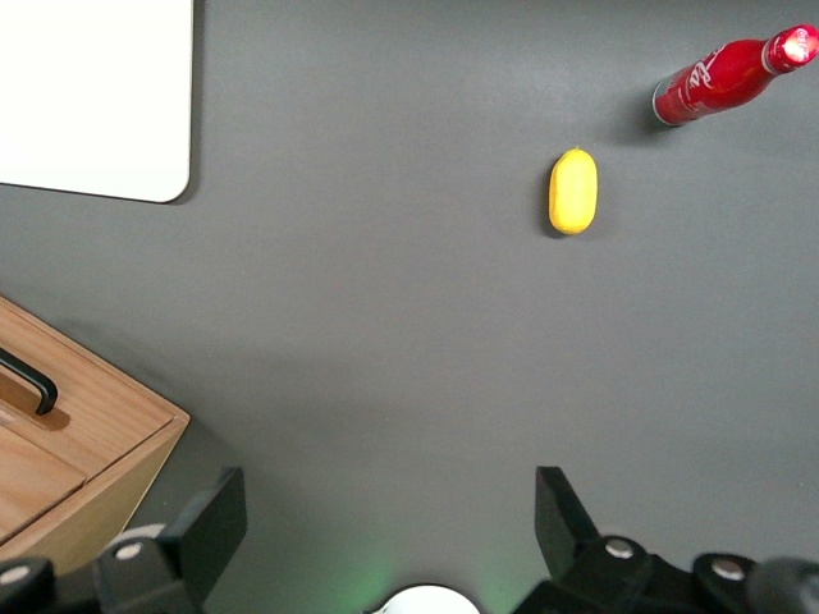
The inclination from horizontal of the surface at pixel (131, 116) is 0 degrees.
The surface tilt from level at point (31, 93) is 0 degrees.
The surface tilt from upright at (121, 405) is 2 degrees.
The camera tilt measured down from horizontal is 79 degrees.
